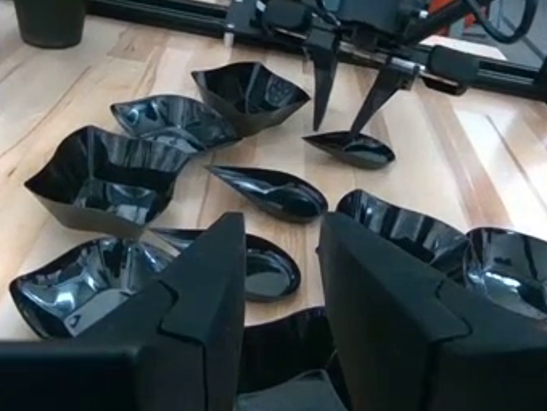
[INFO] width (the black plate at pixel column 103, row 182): 9.1 centimetres
